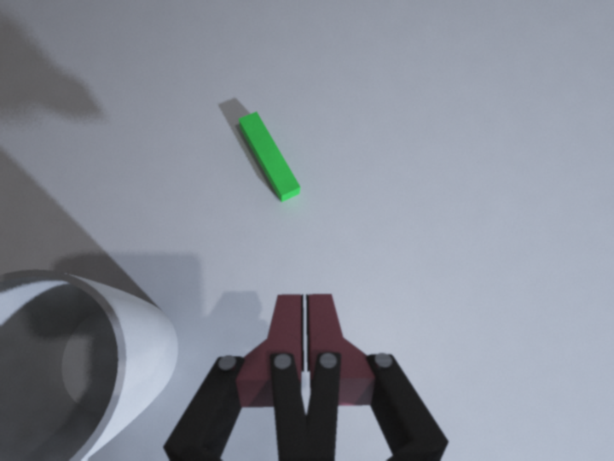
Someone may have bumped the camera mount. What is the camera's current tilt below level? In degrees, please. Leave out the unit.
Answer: 73
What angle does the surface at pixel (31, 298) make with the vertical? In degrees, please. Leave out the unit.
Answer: 3
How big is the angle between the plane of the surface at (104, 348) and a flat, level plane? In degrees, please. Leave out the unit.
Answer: 0
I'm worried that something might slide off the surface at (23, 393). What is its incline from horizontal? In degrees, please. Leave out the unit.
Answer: 85
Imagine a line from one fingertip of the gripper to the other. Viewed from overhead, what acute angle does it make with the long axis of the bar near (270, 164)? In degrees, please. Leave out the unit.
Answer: 62
